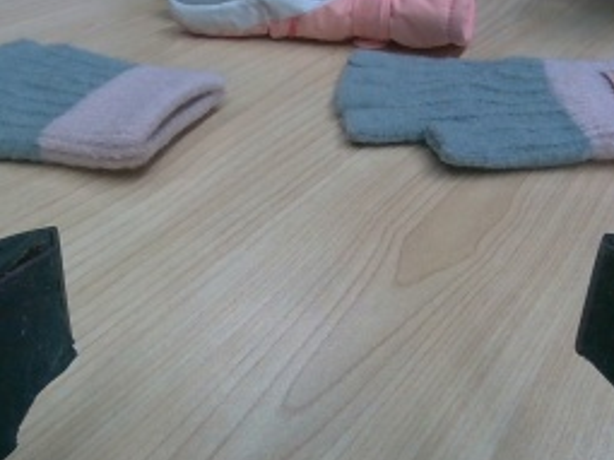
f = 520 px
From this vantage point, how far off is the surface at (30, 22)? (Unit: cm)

approximately 35.2 cm

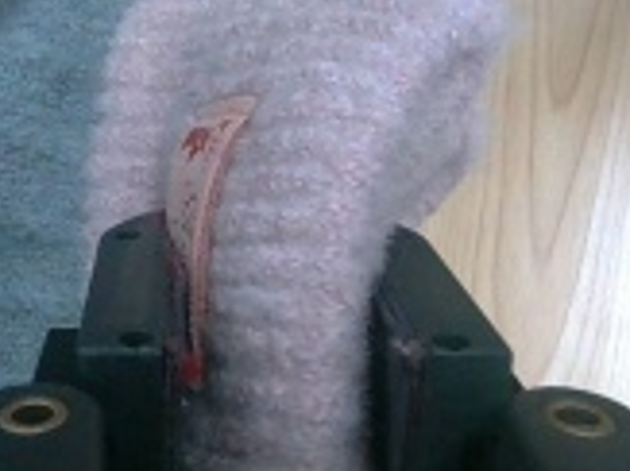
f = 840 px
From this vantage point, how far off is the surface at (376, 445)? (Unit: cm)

approximately 8.5 cm

